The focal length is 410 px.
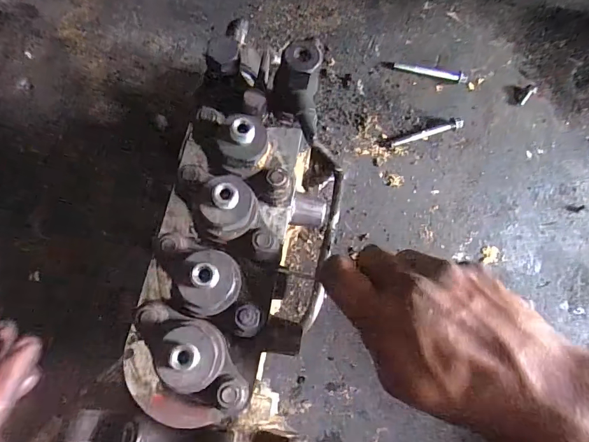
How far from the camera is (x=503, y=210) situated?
19.80 inches

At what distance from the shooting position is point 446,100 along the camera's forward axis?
51.8 centimetres

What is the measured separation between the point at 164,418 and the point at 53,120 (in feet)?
1.346

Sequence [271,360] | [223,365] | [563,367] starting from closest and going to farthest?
[563,367] → [223,365] → [271,360]

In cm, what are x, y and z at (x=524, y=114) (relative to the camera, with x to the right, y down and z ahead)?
(28.8, -13.3, 51.8)

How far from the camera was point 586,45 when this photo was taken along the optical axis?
0.515 metres

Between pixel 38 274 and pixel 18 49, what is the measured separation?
27.5 centimetres

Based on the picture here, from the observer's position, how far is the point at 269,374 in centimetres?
46.7

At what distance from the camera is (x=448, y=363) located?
0.196m

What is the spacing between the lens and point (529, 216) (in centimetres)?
50.2

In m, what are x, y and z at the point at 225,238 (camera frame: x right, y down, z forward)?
(-0.041, 0.010, 0.243)

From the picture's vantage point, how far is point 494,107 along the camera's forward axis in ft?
1.698

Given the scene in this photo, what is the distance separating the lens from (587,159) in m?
0.511

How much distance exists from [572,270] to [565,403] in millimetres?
385

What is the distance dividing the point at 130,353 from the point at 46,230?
12.52 inches

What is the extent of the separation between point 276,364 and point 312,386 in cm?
4.8

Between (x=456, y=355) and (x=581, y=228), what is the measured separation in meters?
0.414

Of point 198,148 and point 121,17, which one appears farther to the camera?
point 121,17

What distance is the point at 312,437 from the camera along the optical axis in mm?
463

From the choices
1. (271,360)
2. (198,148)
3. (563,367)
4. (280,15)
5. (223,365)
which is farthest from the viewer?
(280,15)

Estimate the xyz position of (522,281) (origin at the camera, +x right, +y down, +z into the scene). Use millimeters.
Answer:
(273, 73, 496)
